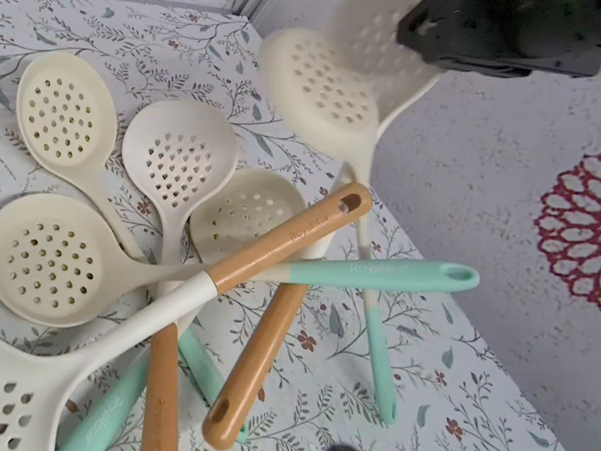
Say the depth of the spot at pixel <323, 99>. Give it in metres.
0.344m
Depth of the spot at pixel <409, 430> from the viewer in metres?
0.485m
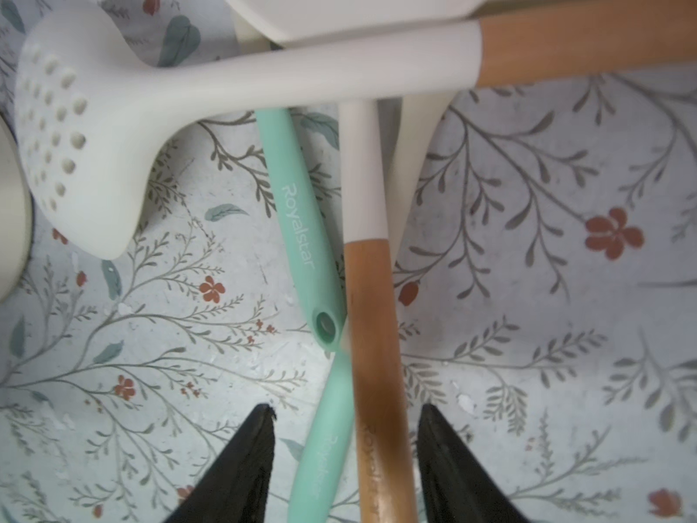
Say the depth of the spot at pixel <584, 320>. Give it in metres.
0.123m
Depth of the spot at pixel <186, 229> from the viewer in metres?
0.156m
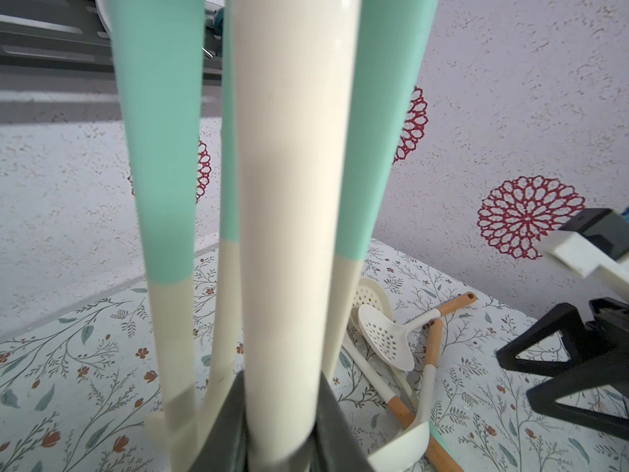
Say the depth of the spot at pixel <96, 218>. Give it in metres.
0.391m
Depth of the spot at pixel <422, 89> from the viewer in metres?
0.632m
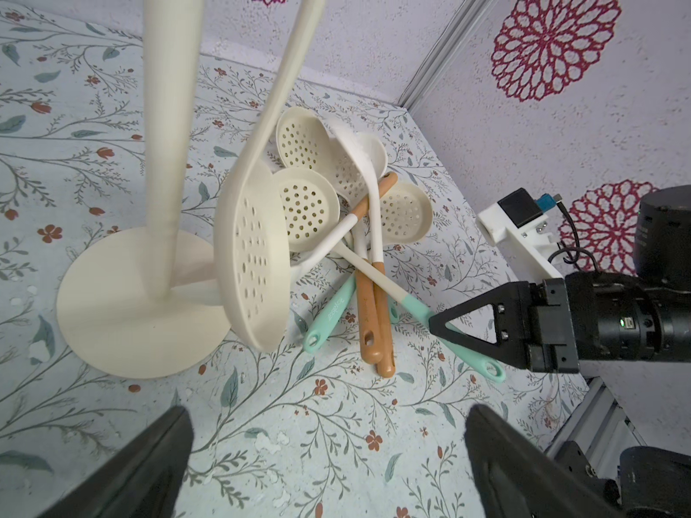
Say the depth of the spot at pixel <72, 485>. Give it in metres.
0.183m
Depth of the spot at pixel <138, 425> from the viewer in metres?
0.214m
